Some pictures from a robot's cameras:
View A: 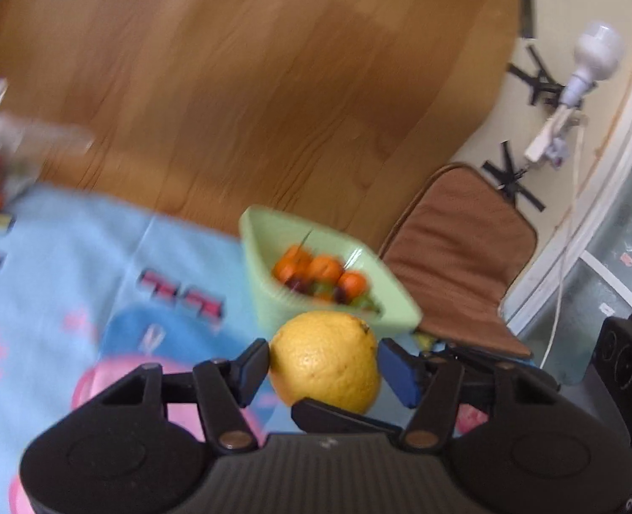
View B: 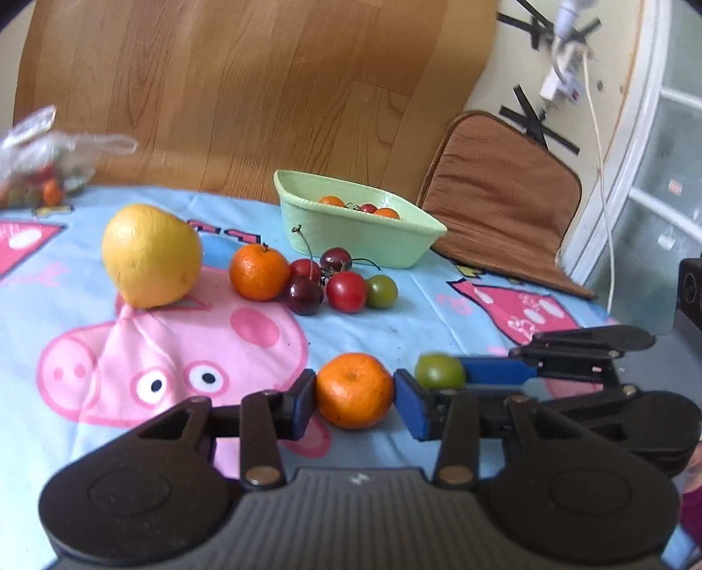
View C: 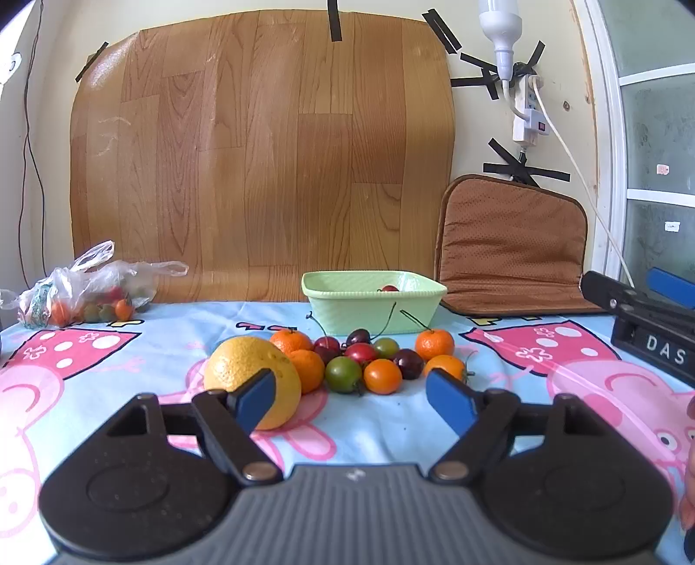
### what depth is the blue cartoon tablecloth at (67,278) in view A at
Estimated at 7.5 in.

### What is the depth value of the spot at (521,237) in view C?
Approximately 22.4 in.

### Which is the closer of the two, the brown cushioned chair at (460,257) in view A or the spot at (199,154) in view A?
The spot at (199,154) in view A, I think.

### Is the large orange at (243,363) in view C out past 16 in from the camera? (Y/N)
N

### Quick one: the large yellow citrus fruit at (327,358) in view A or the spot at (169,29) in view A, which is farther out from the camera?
Farther: the spot at (169,29) in view A

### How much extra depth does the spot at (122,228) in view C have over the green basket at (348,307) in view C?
5.6 in farther.

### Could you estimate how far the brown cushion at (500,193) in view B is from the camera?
Estimated at 20.6 in.

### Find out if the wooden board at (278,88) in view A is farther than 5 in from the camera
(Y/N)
Y

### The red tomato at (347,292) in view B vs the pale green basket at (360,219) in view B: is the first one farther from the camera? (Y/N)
N

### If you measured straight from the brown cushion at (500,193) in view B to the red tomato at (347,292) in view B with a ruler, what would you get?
Around 17.2 in.

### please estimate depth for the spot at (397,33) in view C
Around 17.7 in.

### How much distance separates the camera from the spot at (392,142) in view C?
It's roughly 19.5 in from the lens.

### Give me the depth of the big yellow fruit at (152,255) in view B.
Close to 5.5 in.

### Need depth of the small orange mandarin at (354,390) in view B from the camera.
Approximately 5.3 in.

